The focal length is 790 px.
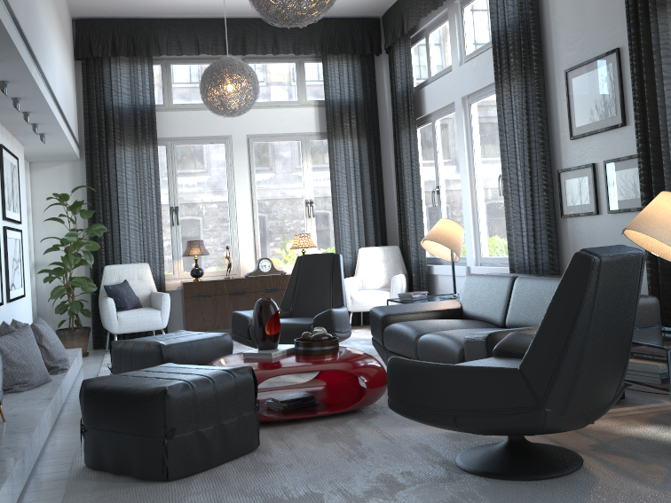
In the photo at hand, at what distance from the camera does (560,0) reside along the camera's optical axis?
521 cm

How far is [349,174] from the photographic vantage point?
8310mm

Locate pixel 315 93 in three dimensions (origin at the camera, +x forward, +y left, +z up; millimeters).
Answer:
(8389, 215, 1701)

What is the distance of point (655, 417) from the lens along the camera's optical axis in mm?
3679

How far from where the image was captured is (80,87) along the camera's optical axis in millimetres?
7764

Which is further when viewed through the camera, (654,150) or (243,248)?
(243,248)

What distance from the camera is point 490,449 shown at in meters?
3.10

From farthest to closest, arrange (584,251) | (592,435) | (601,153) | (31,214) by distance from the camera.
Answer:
(31,214) > (601,153) > (592,435) > (584,251)

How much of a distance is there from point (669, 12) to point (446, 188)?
3570 millimetres

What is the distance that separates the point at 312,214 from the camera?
8292 millimetres

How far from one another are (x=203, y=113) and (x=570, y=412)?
6079 millimetres

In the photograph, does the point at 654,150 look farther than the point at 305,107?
No

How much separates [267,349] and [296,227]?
411 cm

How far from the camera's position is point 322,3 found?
3.88 m

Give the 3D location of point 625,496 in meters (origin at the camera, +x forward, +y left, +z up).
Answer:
(2.65, -0.94, -0.80)

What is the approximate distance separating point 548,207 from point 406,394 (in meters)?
2.91

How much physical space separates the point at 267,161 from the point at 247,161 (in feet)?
0.73

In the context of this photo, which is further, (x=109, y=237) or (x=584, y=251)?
(x=109, y=237)

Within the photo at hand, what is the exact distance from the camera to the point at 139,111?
778cm

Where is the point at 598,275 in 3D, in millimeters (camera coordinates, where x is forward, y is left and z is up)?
(2631, -866, -77)

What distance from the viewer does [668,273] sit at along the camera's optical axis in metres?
4.26

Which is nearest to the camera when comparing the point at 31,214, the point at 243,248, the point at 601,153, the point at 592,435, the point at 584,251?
the point at 584,251

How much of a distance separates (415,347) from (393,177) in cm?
422
